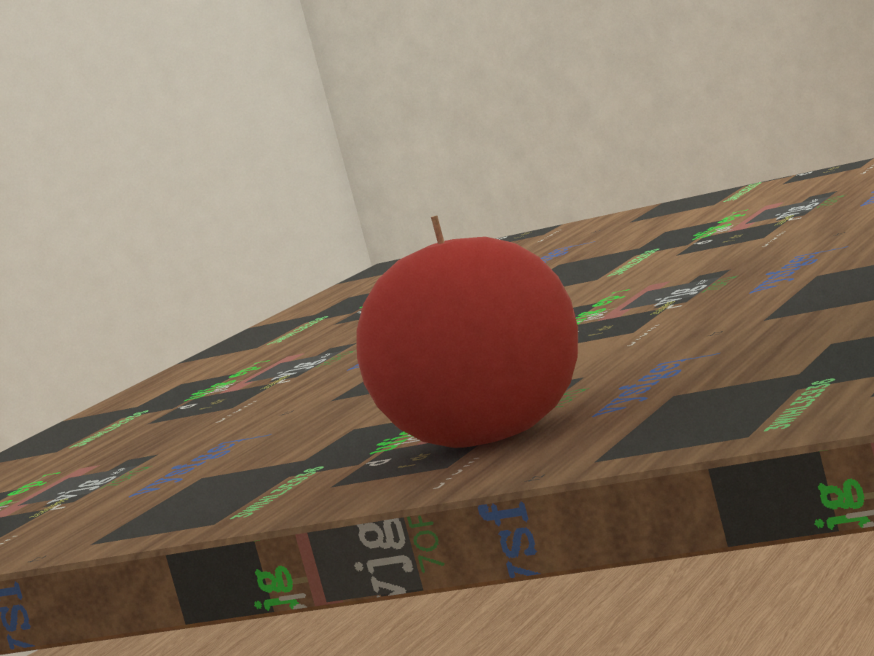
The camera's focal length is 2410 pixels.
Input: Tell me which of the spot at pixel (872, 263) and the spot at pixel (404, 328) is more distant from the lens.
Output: spot at pixel (872, 263)
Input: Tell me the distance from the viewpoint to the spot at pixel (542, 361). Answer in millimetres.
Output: 850
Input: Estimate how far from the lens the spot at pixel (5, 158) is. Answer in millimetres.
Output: 4171
